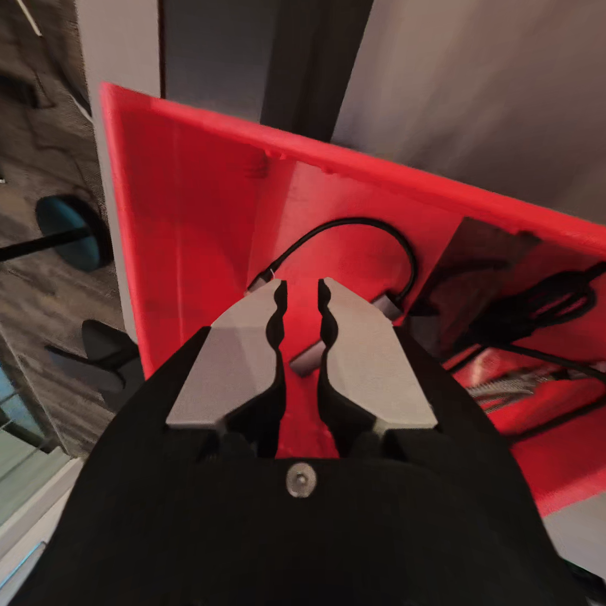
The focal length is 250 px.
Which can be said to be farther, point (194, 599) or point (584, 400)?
point (584, 400)

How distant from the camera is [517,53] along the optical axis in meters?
0.12

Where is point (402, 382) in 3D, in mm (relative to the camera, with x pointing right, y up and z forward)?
(28, -23, 72)

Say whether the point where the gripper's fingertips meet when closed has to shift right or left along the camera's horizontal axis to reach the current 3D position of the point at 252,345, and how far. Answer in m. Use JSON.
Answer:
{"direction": "left", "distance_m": 0.017}

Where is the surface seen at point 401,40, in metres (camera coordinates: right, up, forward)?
(0.049, 0.131, 0.127)

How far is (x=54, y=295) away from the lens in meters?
1.69

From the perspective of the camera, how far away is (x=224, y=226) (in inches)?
6.40

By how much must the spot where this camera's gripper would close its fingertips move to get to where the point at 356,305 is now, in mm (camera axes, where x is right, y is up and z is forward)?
(22, -12, -38)

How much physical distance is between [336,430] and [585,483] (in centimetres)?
20.7

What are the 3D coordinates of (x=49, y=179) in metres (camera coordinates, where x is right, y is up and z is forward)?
(-1.197, 0.585, 1.201)

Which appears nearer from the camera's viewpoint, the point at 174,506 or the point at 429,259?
the point at 174,506

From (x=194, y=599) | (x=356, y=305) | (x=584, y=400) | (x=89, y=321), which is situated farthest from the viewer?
(x=89, y=321)

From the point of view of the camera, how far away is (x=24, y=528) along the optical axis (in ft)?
10.16

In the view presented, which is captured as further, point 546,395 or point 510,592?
point 546,395

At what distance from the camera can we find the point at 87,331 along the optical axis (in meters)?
0.91

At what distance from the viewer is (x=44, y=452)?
352.5cm

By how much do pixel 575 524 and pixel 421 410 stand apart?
1.195 ft

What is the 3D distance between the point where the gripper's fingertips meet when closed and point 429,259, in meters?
0.09

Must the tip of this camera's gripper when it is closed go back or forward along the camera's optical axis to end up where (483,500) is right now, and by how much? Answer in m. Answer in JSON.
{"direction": "back", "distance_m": 0.093}

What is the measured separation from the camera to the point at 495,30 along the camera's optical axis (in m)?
0.12

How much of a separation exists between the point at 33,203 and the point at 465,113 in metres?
1.94

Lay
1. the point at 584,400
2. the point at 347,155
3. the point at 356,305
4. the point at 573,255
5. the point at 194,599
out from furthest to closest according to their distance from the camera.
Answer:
the point at 584,400, the point at 573,255, the point at 356,305, the point at 347,155, the point at 194,599

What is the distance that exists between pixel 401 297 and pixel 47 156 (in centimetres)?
167.8

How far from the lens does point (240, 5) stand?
0.455 ft

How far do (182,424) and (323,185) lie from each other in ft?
0.52

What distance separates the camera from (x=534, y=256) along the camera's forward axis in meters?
0.15

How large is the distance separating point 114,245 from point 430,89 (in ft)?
0.95
